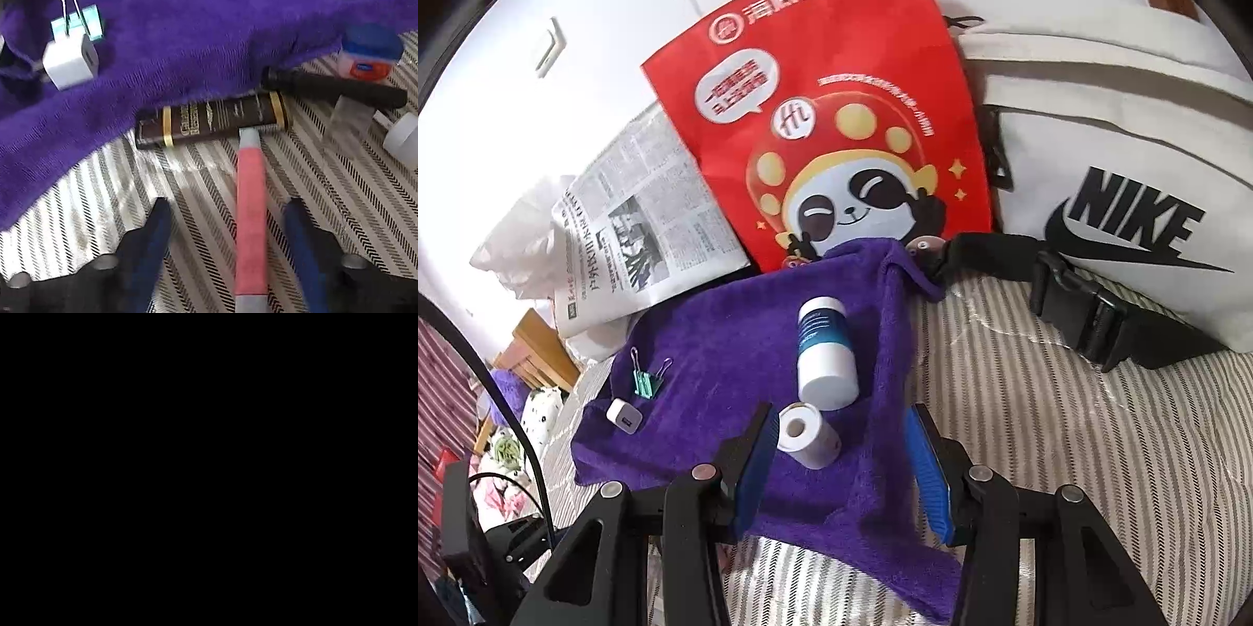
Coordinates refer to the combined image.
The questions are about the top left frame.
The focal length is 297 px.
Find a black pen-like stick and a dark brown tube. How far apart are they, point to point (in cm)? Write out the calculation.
Black pen-like stick: at (335, 86), depth ≈ 14.4 cm
Dark brown tube: at (213, 120), depth ≈ 14.5 cm
Offset across the image ≈ 6.5 cm
Depth offset = 14.5 − 14.4 = 0.1 cm
Straight-line distance = √(offset across the image² + depth offset²) = √(6.5² + 0.1²) = 6.5 cm
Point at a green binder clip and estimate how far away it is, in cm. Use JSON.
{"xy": [76, 25], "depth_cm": 19.6}
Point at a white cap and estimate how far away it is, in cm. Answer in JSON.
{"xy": [411, 141], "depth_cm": 12.0}
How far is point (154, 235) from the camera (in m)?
0.09
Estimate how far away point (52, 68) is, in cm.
16.0
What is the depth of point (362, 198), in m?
0.13
